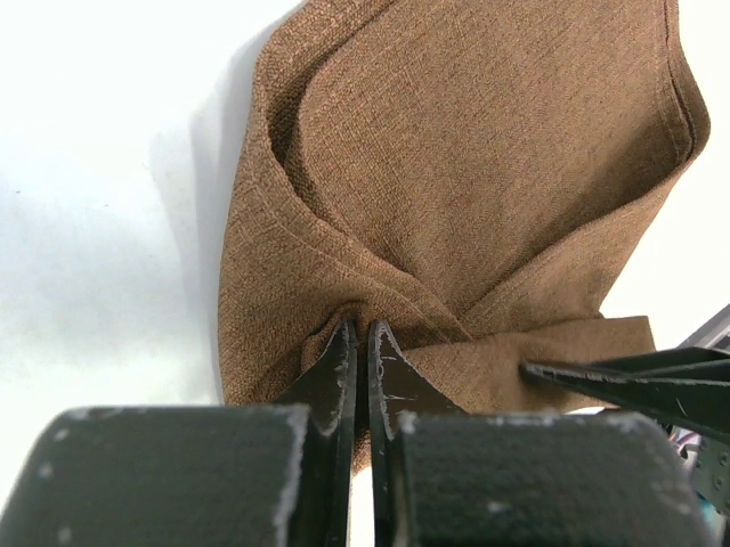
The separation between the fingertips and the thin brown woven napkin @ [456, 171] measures 6.5 centimetres.
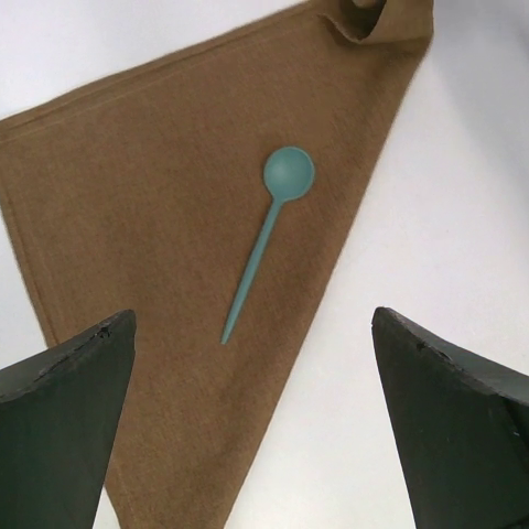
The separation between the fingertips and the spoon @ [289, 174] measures 23.8 centimetres.
